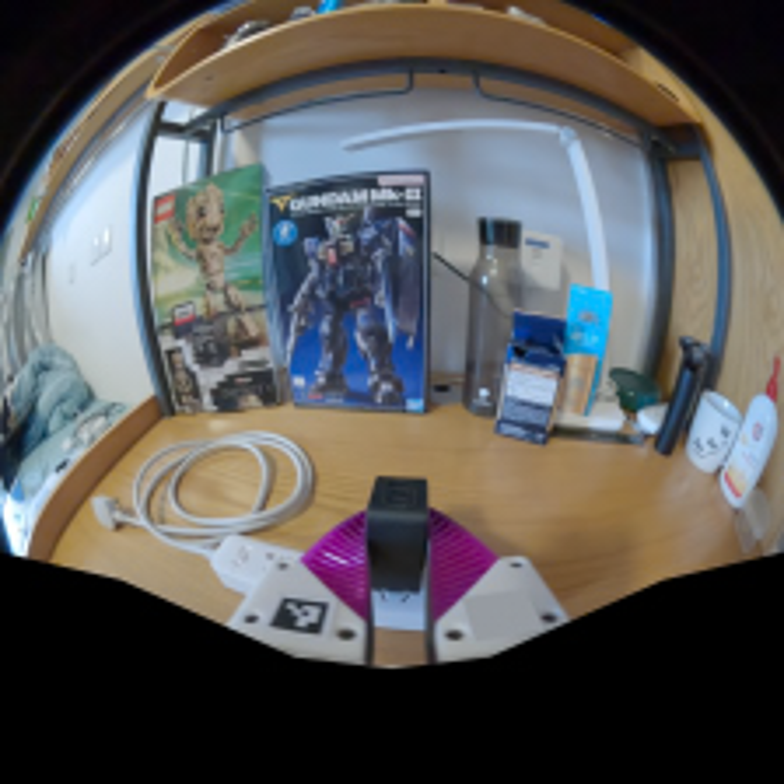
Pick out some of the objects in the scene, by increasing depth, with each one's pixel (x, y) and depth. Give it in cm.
- white extension cord: [208, 537], 21.3 cm
- dark blue small box: [533, 362], 30.2 cm
- Gundam model kit box: [348, 253], 31.5 cm
- gray water bottle: [495, 281], 32.6 cm
- white desk lamp: [603, 414], 34.7 cm
- Gundam model kit box: [208, 288], 35.2 cm
- dark green object: [635, 390], 37.5 cm

